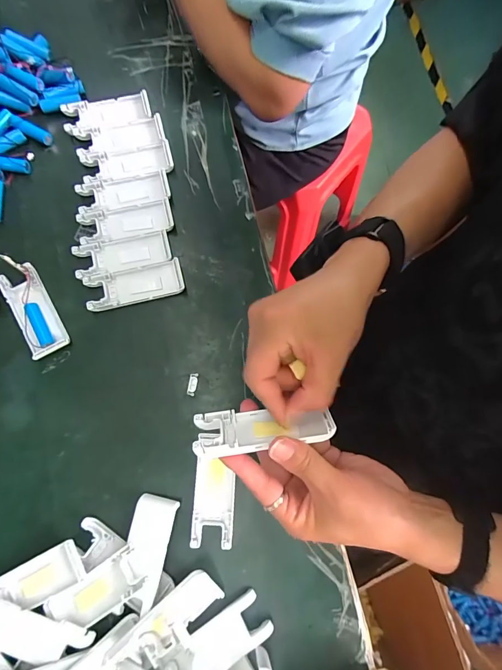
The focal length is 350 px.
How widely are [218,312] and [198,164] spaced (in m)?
0.20

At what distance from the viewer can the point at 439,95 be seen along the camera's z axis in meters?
1.57

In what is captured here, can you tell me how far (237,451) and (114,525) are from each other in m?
0.17

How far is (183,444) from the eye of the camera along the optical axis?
357 mm

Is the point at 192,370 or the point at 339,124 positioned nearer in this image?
the point at 192,370

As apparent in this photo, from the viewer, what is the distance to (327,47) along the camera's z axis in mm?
420

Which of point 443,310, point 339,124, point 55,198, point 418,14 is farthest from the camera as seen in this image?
point 418,14

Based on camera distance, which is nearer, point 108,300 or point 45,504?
point 45,504

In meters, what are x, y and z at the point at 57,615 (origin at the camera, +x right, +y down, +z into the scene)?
(-0.171, 0.247, 0.295)

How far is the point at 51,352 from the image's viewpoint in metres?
0.37

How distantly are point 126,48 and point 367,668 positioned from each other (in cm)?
76.3

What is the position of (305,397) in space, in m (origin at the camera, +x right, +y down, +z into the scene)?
(0.039, 0.046, 0.251)

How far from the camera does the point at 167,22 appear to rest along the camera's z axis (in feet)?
1.70

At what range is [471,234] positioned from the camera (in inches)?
11.71

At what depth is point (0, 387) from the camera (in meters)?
0.37

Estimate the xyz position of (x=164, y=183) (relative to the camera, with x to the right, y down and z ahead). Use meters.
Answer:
(-0.102, -0.176, 0.432)

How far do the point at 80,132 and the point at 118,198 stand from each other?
0.10m

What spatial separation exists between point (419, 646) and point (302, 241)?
3.547 feet

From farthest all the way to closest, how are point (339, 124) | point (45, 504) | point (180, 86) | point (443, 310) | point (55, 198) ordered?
1. point (339, 124)
2. point (180, 86)
3. point (55, 198)
4. point (45, 504)
5. point (443, 310)

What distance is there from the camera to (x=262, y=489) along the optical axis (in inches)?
10.03

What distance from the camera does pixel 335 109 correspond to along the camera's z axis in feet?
2.02

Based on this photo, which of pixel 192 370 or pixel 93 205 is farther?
pixel 93 205

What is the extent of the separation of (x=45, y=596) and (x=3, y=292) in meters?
0.30
